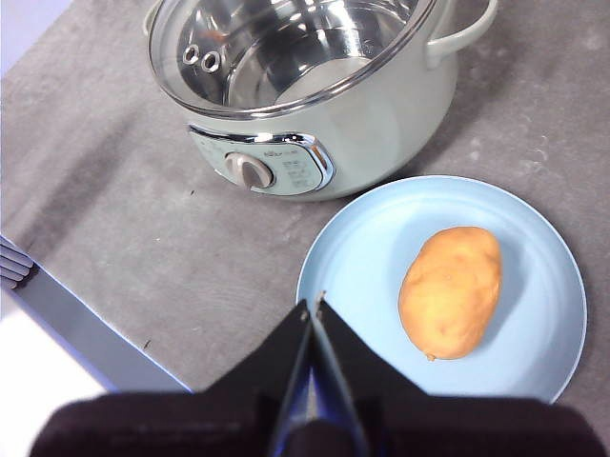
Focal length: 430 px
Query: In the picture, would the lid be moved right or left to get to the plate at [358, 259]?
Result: right
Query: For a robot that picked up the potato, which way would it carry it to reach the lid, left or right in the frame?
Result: left
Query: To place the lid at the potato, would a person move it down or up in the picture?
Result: down
